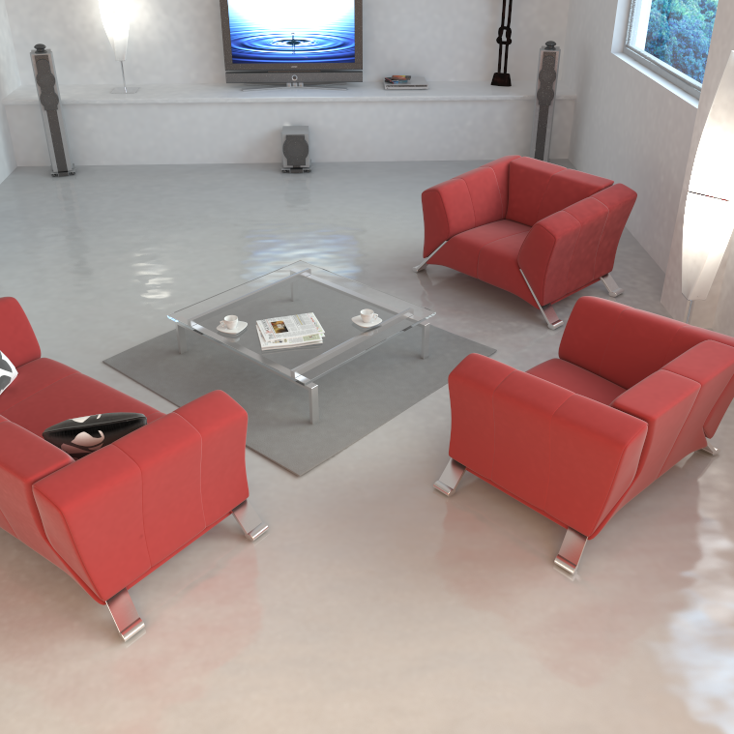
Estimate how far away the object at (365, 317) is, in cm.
498.0
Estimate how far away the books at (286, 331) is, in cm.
487.4
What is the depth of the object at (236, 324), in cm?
490.4
